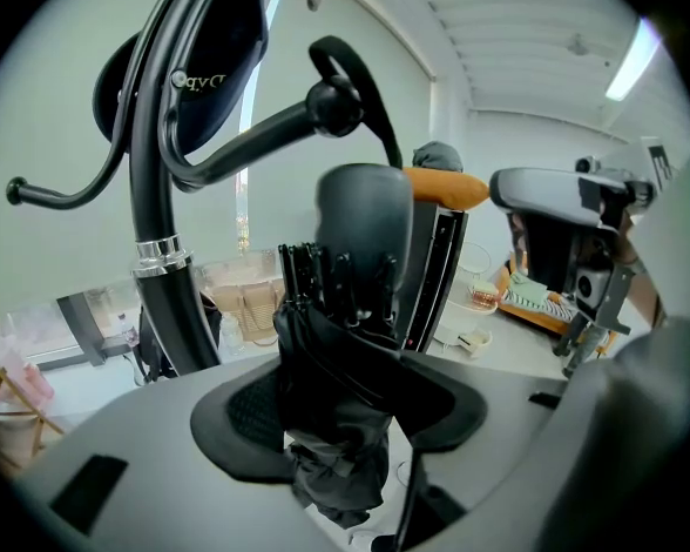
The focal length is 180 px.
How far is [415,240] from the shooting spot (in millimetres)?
575

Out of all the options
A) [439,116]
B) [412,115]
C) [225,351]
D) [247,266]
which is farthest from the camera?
[439,116]

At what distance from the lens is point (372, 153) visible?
100.7 centimetres

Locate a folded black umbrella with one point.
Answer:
[339,472]

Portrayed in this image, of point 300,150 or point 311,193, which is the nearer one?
point 300,150

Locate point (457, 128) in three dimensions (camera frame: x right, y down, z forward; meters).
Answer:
(1.353, -1.741, 1.520)

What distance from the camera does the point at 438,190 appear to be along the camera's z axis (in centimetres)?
51.3

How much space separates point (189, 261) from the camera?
0.11 m

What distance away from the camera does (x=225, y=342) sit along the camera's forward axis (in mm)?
601

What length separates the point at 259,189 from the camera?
630 millimetres

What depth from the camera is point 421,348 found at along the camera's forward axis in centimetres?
103.2

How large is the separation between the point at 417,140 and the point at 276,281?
1.75 metres

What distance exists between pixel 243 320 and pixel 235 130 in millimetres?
747

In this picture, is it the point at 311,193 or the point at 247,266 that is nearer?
the point at 311,193

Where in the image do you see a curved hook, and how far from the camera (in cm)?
(231, 157), 5.7 cm

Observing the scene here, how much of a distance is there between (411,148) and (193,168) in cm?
180.1

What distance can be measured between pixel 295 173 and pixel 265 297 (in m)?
0.57

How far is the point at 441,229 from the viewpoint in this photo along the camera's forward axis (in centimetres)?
77.1

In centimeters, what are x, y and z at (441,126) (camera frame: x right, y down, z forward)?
(106.1, -160.7, 141.8)
